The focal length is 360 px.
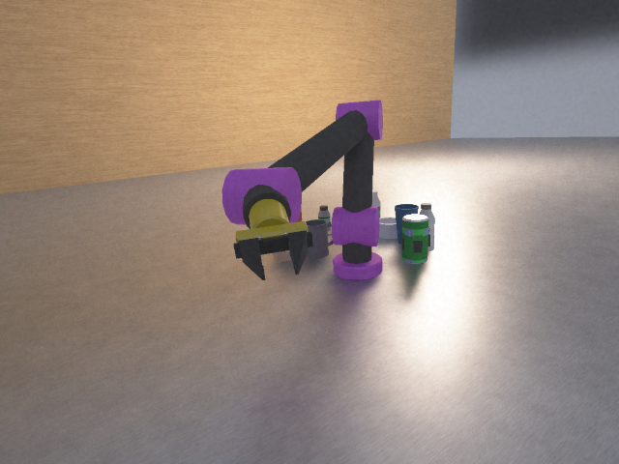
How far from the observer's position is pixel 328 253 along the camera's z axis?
104.7 centimetres

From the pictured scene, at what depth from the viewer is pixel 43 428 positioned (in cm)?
48.5

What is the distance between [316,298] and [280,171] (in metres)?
0.338

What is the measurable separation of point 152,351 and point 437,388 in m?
0.484

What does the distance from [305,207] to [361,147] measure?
82.7 cm

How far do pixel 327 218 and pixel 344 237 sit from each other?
0.411 meters

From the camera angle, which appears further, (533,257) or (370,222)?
(533,257)

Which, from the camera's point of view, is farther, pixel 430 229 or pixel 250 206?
pixel 430 229

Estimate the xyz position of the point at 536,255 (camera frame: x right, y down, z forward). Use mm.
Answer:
(597, 62, 937)

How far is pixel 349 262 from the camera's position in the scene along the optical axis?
884 millimetres

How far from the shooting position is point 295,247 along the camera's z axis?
0.442 meters

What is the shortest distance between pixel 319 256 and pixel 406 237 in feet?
0.826

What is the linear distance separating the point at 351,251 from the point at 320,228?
0.524ft

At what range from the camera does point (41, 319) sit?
78.6cm

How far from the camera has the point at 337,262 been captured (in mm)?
894

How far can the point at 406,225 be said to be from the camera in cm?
91.3

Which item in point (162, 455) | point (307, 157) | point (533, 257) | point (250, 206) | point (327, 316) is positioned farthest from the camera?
point (533, 257)

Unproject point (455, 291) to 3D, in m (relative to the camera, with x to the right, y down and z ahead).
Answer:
(0.318, 0.130, 0.779)

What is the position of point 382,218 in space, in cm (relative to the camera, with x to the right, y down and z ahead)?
(24.9, -4.4, 121.3)

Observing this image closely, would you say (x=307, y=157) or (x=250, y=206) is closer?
(x=250, y=206)

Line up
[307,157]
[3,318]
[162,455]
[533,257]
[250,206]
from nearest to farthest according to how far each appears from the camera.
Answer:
[162,455] → [250,206] → [307,157] → [3,318] → [533,257]

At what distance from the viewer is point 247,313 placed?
0.748 meters

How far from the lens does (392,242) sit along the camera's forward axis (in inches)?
43.99
